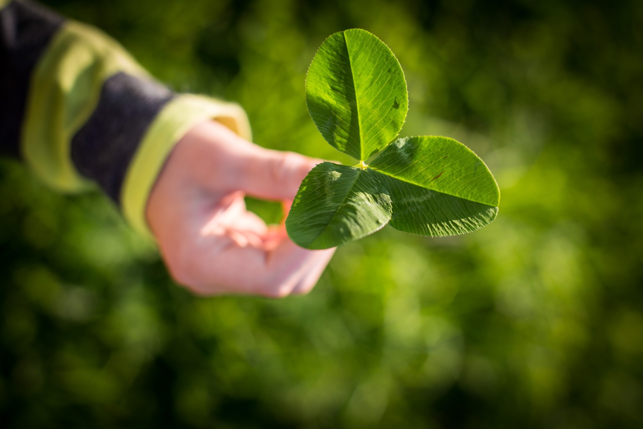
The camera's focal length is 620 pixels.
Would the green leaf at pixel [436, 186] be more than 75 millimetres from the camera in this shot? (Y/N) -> Y
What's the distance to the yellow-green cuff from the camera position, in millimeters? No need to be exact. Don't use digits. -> two hundred fifty-three millimetres
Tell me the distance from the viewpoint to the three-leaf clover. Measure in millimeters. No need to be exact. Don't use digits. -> one hundred eighty-five millimetres
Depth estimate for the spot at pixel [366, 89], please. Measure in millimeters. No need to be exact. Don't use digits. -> one hundred eighty-one millimetres
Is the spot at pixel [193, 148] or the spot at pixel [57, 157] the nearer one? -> the spot at pixel [193, 148]
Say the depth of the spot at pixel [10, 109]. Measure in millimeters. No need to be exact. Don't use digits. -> two hundred eighty-eight millimetres
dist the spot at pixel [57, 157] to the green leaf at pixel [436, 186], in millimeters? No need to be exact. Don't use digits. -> one hundred ninety-eight millimetres
